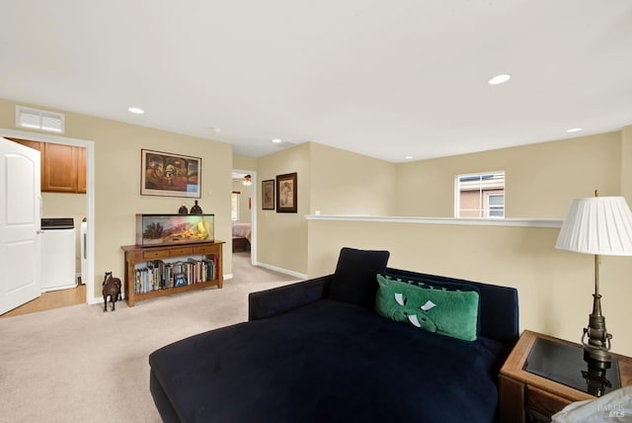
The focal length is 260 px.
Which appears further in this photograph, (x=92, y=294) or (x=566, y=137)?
(x=566, y=137)

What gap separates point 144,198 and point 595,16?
4897mm

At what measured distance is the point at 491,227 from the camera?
7.39 feet

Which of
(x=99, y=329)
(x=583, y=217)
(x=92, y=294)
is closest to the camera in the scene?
(x=583, y=217)

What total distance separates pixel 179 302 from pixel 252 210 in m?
2.69

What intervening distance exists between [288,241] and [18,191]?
3.72 m

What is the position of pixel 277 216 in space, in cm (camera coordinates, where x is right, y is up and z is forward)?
(-77, -11, 533)

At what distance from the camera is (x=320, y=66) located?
224 cm

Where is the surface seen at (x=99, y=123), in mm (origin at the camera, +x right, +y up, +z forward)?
(-2850, 1162, 3480)

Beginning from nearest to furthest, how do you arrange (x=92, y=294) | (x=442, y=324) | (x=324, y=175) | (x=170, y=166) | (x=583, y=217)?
(x=583, y=217) < (x=442, y=324) < (x=92, y=294) < (x=170, y=166) < (x=324, y=175)

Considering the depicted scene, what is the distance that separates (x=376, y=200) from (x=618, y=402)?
5.42 metres

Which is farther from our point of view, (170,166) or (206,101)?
(170,166)

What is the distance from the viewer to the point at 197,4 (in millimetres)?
1566

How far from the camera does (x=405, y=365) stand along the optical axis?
4.10ft

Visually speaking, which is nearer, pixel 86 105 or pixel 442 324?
pixel 442 324

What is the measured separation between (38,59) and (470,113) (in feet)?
14.1

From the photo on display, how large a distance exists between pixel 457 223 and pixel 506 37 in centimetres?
147

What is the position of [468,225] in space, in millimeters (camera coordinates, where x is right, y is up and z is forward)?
(1379, -129, 2393)

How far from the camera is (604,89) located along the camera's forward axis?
103 inches

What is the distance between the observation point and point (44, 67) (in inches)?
88.7

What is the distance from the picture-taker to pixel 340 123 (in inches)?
144

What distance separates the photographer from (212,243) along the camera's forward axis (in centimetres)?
408

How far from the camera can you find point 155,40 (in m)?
1.89
